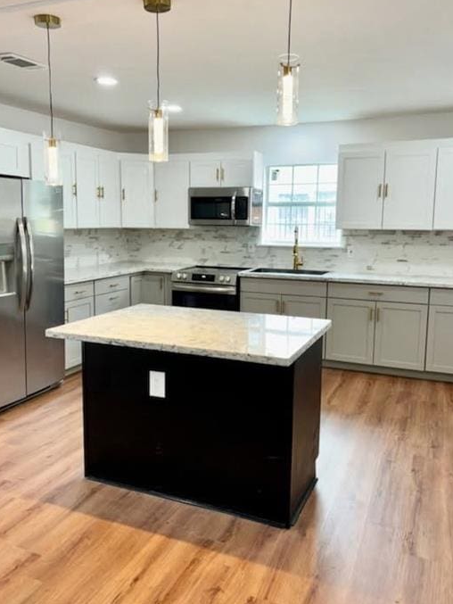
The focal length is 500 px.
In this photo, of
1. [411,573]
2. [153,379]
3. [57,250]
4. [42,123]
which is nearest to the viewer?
[411,573]

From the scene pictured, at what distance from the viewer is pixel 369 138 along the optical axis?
521cm

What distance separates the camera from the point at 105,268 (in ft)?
19.1

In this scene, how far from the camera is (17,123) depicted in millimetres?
4753

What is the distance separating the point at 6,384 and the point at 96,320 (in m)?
1.47

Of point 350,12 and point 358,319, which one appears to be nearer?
point 350,12

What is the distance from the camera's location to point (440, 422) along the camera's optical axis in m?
3.77

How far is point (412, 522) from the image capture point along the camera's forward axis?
99.0 inches

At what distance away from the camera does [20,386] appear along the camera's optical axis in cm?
394

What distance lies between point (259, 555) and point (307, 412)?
74 centimetres

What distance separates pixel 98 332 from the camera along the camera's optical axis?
253 centimetres

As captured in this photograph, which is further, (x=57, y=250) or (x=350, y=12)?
(x=57, y=250)

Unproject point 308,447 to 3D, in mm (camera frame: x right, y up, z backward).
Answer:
(440, -783, -2722)

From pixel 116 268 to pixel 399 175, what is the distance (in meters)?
3.21

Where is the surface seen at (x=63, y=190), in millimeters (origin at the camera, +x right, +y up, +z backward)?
(-1583, 1085, -4822)

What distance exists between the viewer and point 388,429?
3.64 metres

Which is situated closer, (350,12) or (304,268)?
(350,12)

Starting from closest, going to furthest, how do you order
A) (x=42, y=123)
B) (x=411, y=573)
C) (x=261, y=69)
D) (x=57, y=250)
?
(x=411, y=573)
(x=261, y=69)
(x=57, y=250)
(x=42, y=123)

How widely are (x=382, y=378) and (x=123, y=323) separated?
9.73ft

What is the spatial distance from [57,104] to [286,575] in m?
4.30

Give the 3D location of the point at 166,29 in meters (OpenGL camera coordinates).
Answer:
(-0.34, 1.52, -2.76)

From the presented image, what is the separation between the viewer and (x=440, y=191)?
469 cm

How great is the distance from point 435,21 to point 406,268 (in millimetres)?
2942
